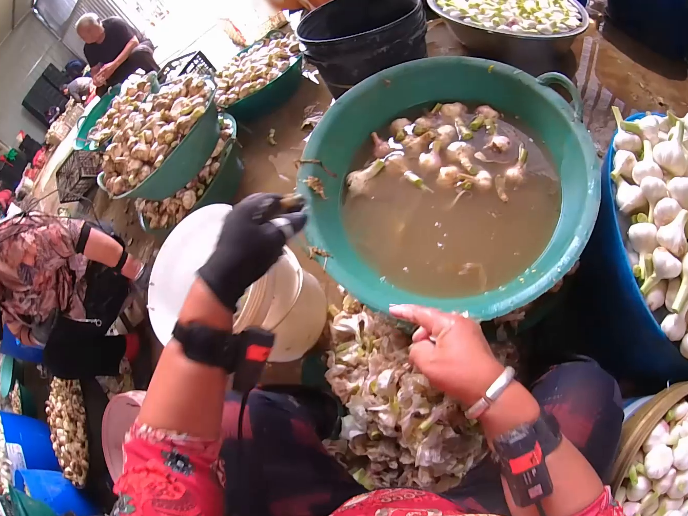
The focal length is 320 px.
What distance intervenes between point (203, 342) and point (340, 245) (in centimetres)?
32.2

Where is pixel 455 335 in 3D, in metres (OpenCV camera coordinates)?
(0.100, 0.070, 0.266)

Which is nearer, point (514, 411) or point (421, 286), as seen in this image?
point (514, 411)

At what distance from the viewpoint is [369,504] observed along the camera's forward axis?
30.4 cm

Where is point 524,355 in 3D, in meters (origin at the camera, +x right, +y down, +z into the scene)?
(0.417, 0.227, 0.622)

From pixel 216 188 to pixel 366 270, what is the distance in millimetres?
704

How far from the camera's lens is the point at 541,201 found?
47.6 cm

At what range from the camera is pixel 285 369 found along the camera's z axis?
0.836m

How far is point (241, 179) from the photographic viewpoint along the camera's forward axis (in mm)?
1144

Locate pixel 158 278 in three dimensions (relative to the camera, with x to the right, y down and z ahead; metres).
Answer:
(-0.412, 0.044, 0.613)

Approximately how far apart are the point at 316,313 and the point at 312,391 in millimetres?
231

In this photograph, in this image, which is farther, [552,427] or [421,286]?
[421,286]

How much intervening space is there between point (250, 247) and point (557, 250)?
0.415 m

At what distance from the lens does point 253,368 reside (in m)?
0.298

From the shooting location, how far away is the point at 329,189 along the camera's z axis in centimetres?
59.3

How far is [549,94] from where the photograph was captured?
45.5 centimetres

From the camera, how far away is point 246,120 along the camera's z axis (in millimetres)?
1223

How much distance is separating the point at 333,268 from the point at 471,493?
1.301ft

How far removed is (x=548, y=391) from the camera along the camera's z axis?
0.275m

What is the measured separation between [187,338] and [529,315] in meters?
0.549
